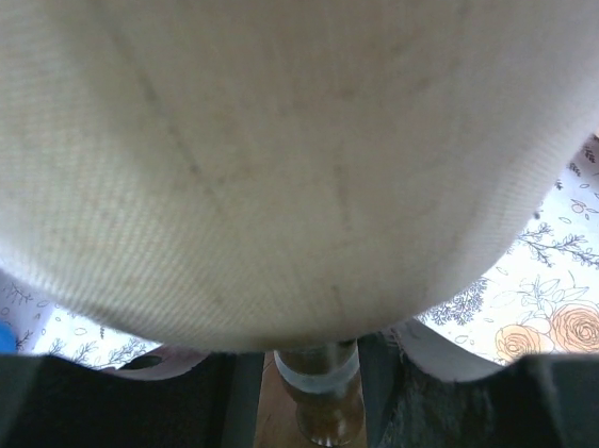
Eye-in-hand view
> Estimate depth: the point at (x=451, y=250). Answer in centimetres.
6.1
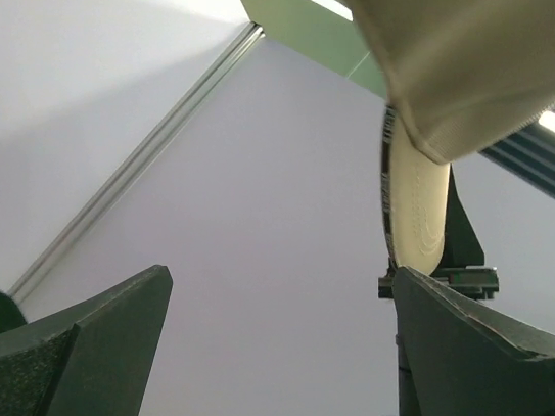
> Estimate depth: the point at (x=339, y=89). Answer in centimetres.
76.4
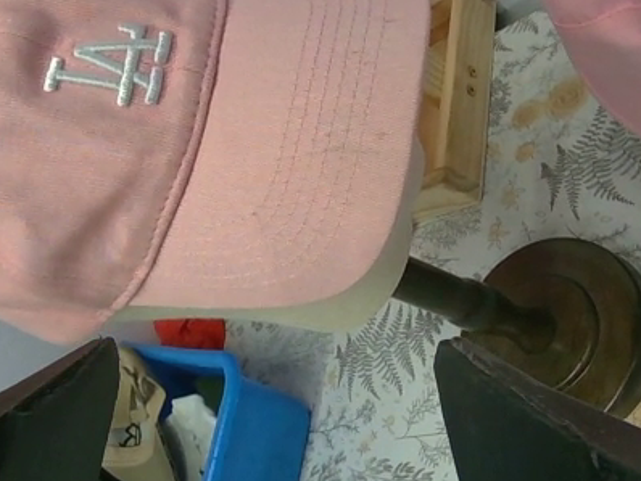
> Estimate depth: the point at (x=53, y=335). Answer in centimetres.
26.8
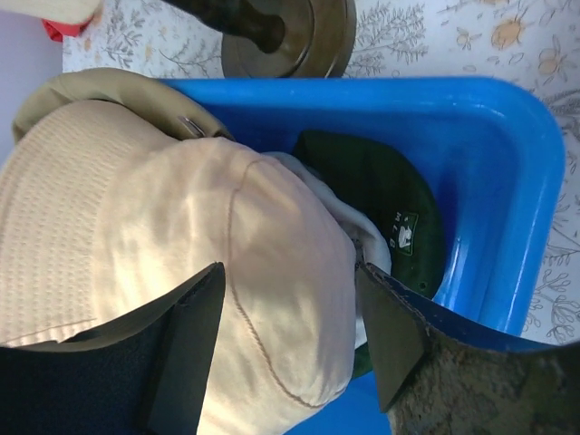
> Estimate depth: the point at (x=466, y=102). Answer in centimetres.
16.6
